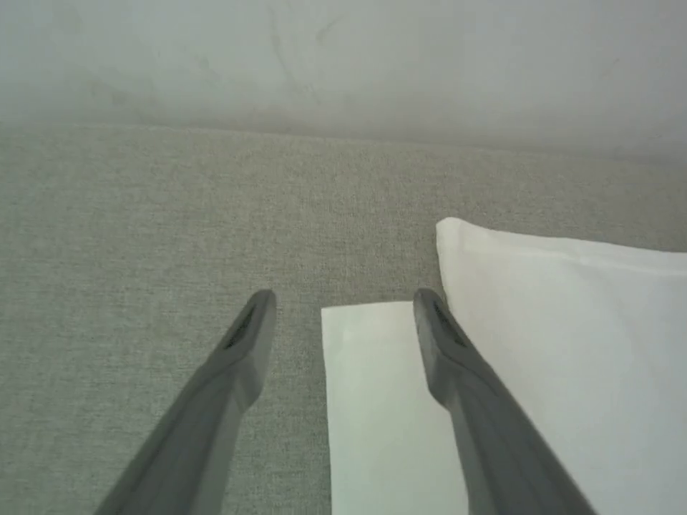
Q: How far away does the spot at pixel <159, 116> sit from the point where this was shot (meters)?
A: Roughly 0.36 meters
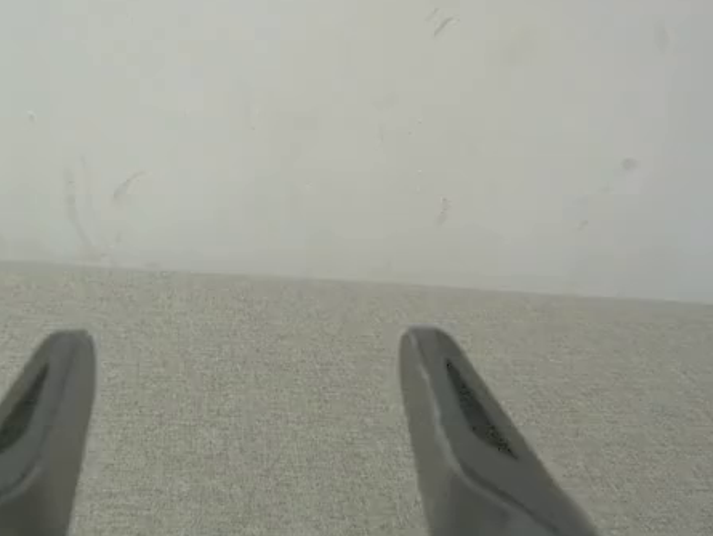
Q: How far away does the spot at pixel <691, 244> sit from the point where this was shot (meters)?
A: Roughly 0.63 meters
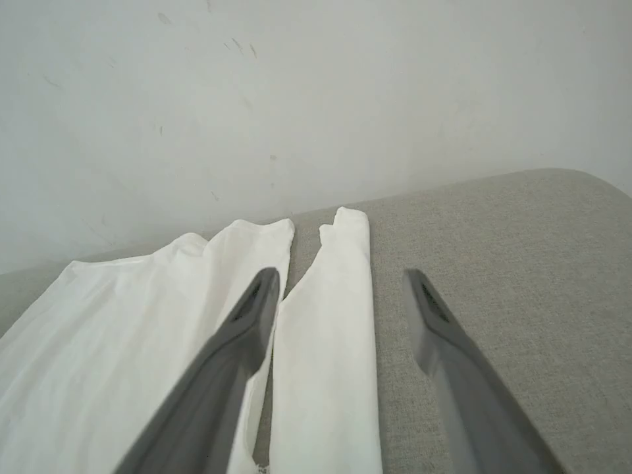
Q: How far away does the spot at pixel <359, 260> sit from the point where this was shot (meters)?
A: Roughly 0.32 meters
